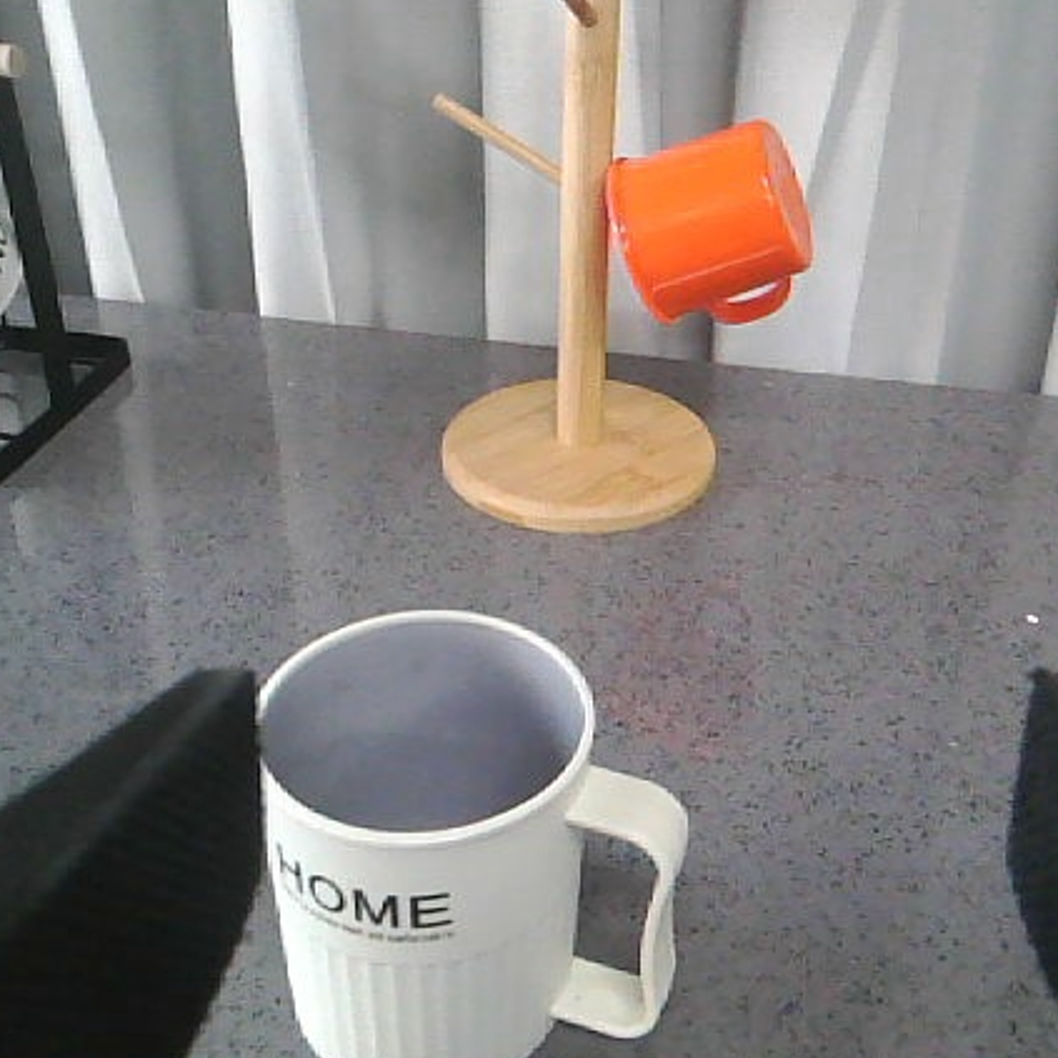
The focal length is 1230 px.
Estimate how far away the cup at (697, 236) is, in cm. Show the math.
Actual size ≈ 8.2 cm
Endpoints: (623, 258), (806, 205)
Size in pixels = √((806 − 623)² + (258 − 205)²) = 191 px
Depth = focal length × actual size / size in pixels = 1230 × 8.2 / 191 = 52.8 cm
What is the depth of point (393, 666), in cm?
33.6
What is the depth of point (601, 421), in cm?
59.2
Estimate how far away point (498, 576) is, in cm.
51.4
